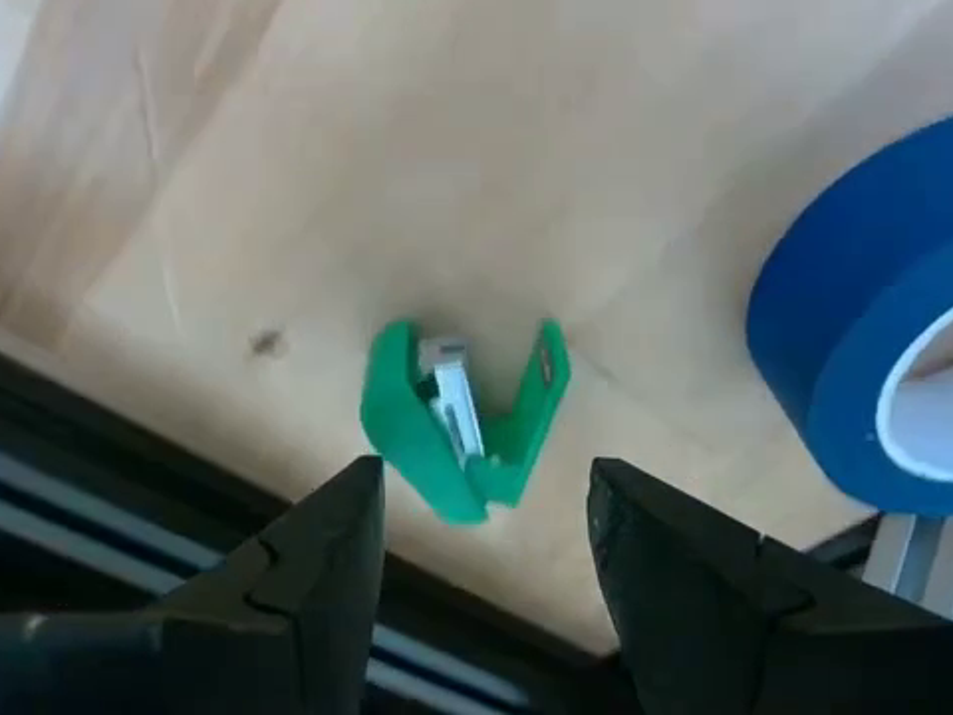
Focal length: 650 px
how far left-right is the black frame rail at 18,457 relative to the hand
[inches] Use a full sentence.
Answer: The left/right displacement of the black frame rail at 18,457 relative to the tool tip is 3.5 inches left.
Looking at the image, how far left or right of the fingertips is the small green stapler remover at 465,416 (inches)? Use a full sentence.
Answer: The lateral offset of the small green stapler remover at 465,416 from the gripper fingertips is 0.1 inches left.
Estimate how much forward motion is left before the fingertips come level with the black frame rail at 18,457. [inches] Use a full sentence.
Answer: The remaining forward travel before the fingers are even with the black frame rail at 18,457 is 0.5 inches.
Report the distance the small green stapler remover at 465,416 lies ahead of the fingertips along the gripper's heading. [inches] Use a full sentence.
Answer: The forward distance from the fingertips along the gripper's pointing direction to the small green stapler remover at 465,416 is 0.3 inches.
